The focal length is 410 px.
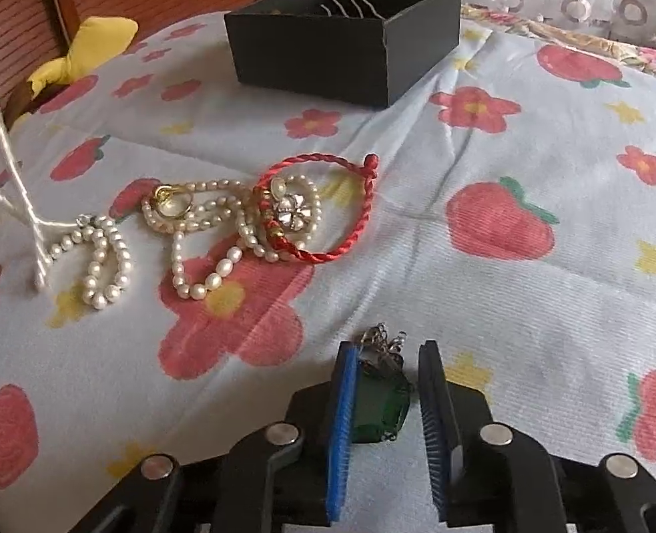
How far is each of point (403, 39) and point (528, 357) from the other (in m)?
0.186

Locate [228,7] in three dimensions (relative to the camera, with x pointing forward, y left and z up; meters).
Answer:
(1.093, 0.345, 0.809)

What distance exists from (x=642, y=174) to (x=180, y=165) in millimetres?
262

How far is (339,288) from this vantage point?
15.4 centimetres

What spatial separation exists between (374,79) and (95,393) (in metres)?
0.212

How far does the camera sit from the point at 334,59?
0.223m

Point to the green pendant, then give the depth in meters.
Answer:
(381, 406), 0.115 meters

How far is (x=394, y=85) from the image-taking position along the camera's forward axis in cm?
22.6

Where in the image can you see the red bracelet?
(324, 206)

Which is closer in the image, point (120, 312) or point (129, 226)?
point (120, 312)

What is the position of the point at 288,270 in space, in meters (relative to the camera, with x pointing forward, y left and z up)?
(0.162, 0.016, -0.002)

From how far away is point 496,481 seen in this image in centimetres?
6.6

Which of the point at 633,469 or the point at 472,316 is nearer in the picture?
the point at 633,469

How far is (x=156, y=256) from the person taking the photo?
17.8 centimetres

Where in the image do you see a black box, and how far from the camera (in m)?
[348, 35], 0.205 m

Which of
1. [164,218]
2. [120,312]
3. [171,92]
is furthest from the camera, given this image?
[171,92]

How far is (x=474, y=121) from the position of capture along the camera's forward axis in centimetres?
21.6

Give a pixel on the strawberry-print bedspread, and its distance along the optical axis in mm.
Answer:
[558, 266], 145 mm

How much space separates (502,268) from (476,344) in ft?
0.119

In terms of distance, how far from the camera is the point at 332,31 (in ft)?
0.683

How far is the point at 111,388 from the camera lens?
0.138 metres
